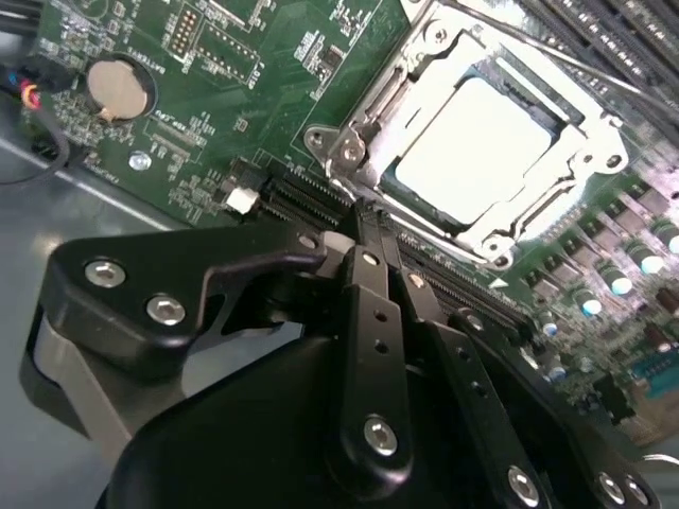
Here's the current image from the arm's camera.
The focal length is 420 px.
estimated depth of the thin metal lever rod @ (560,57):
0.13 m
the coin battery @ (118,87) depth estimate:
0.14 m
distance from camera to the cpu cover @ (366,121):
0.14 m
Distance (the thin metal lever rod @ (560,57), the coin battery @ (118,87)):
0.15 m
